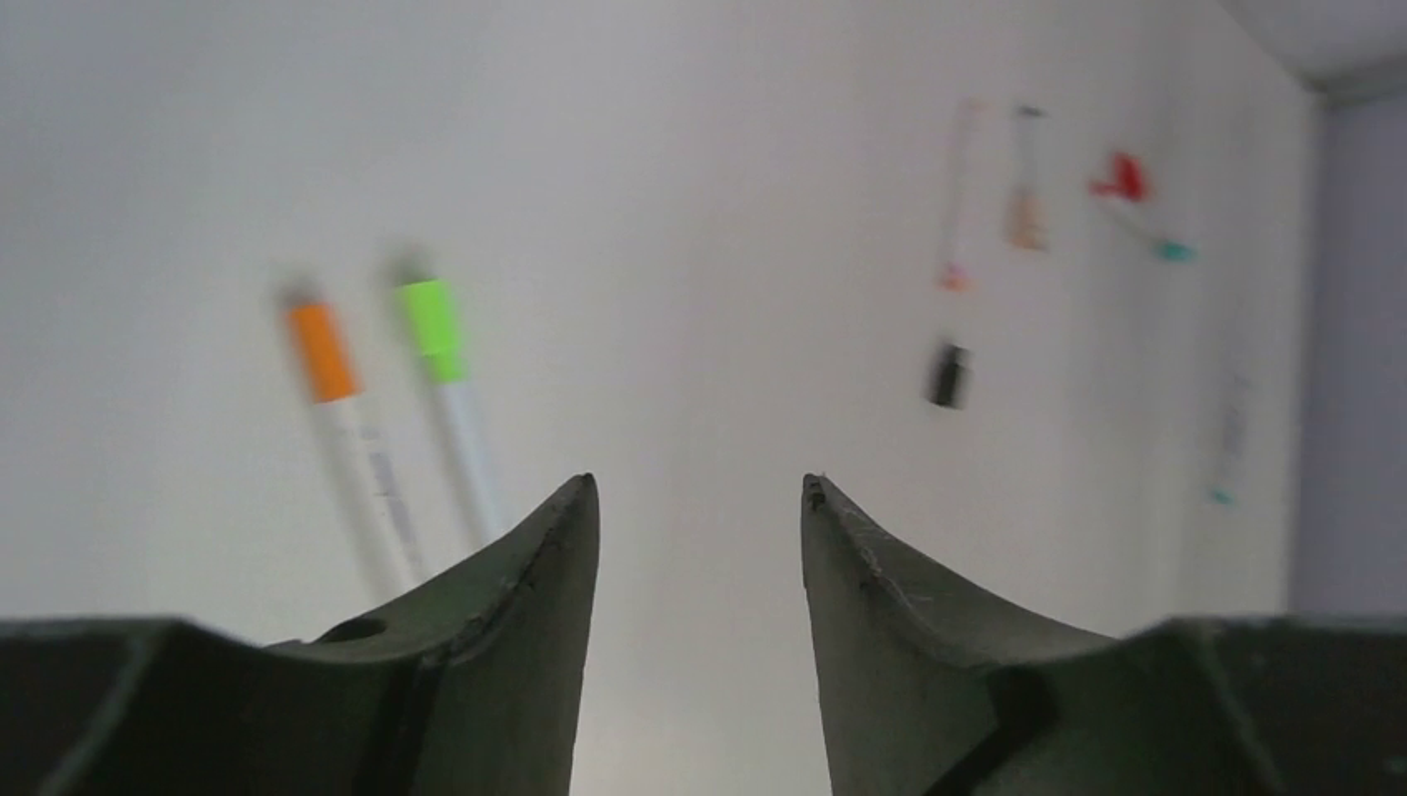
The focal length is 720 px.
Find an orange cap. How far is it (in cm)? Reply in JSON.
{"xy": [309, 315], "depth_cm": 22.3}
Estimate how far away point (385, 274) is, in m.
0.240
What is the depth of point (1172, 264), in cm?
55.0
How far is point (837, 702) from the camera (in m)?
0.102
